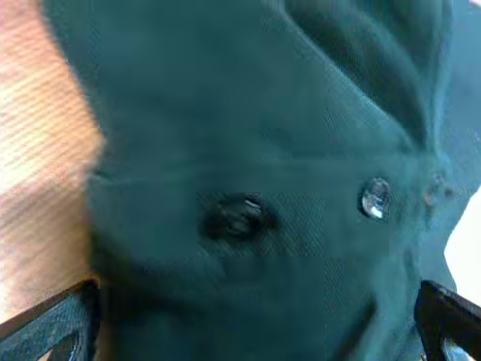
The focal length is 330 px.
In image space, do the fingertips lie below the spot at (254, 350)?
No
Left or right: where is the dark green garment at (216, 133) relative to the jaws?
Left
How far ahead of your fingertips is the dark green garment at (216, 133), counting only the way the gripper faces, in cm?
3.5 cm
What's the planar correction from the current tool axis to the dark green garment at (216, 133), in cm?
Left 1.4 cm and up 3.8 cm
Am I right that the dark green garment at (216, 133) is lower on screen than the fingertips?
No
